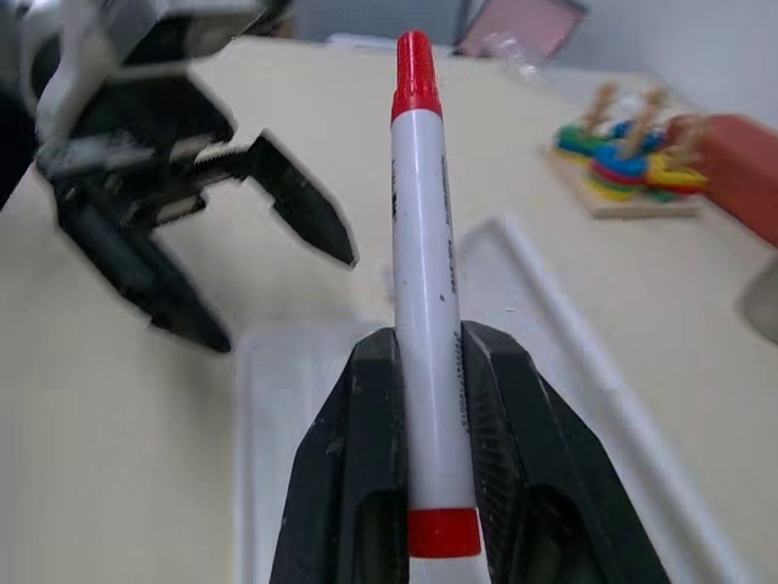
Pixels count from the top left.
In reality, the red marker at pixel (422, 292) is 1.3 centimeters wide.
